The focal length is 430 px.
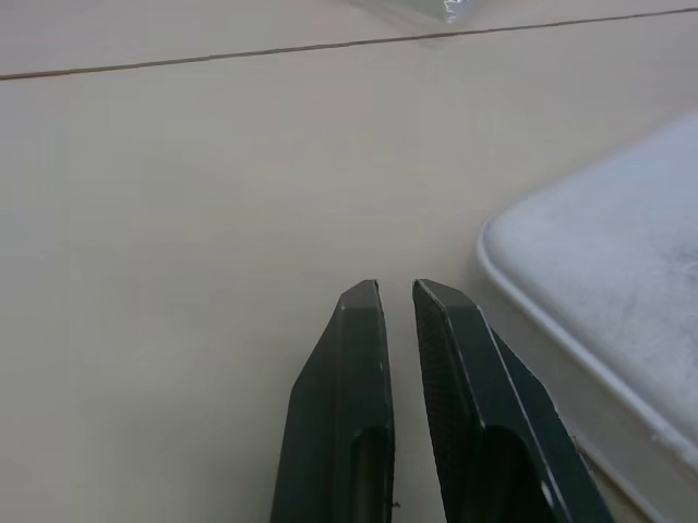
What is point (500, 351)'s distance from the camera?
0.221 feet

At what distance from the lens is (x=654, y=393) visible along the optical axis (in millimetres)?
77

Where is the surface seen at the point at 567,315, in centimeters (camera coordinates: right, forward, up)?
(4.5, 8.8, -1.1)

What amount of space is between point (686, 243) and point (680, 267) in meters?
0.010

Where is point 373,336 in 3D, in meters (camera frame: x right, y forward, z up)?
(0.004, 0.069, -0.012)

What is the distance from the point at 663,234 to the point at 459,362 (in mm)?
75

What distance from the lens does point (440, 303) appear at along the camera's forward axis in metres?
0.078

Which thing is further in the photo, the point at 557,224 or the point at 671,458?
the point at 557,224

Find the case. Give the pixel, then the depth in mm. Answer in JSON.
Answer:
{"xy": [610, 326], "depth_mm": 85}

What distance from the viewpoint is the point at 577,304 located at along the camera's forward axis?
3.50 inches

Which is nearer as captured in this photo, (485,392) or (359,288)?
(485,392)

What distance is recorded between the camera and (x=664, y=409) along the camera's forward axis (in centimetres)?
7.5

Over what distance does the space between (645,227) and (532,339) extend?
0.044 metres

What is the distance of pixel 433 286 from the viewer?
0.293ft

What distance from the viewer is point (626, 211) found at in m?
0.110

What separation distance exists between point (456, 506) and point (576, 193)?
86mm

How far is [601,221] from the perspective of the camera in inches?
4.19
